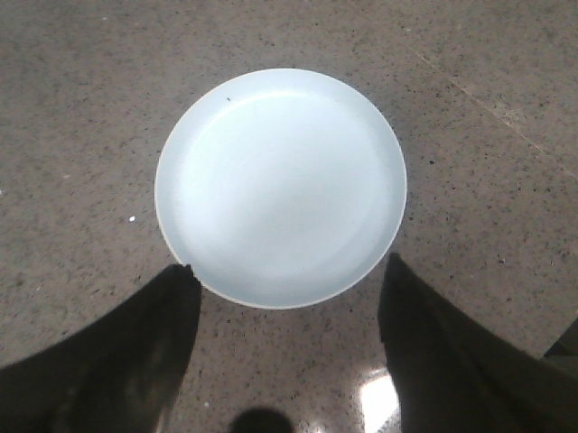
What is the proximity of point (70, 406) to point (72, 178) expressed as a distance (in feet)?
1.08

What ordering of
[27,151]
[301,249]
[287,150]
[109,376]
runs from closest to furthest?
[109,376] → [301,249] → [287,150] → [27,151]

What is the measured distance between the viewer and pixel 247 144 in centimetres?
34.5

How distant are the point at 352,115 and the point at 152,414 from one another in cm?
27.8

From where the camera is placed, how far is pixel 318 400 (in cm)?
29.7

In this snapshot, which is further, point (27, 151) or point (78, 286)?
point (27, 151)

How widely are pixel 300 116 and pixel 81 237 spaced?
0.19 metres

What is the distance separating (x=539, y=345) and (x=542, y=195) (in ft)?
0.34

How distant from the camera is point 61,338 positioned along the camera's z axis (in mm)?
323

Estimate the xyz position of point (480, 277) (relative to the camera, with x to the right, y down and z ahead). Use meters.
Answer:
(0.133, 0.056, 0.309)

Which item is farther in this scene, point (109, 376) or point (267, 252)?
point (267, 252)

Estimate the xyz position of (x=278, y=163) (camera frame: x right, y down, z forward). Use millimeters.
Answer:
(-9, -25, 340)

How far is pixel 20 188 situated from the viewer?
35.8cm

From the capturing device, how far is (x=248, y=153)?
343mm

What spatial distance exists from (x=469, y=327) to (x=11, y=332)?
348 mm

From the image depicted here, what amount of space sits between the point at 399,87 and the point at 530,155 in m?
0.11

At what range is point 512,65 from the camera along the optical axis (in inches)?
13.80

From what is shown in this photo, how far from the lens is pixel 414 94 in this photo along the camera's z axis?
351mm

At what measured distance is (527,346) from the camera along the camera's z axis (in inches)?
11.62

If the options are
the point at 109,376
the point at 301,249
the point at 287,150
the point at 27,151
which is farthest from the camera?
the point at 27,151

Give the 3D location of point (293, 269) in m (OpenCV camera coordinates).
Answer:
(0.002, 0.052, 0.317)

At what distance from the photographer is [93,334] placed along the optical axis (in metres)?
0.08

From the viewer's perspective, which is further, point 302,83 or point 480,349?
point 302,83
